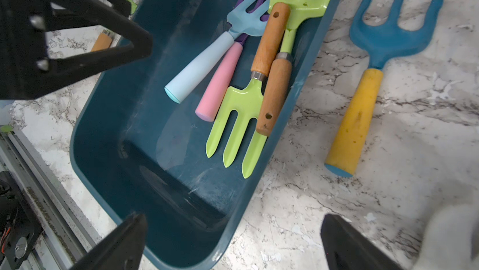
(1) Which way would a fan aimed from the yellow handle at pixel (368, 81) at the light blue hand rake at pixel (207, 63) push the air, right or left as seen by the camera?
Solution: left
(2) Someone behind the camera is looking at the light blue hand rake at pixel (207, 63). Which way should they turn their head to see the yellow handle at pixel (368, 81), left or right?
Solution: right
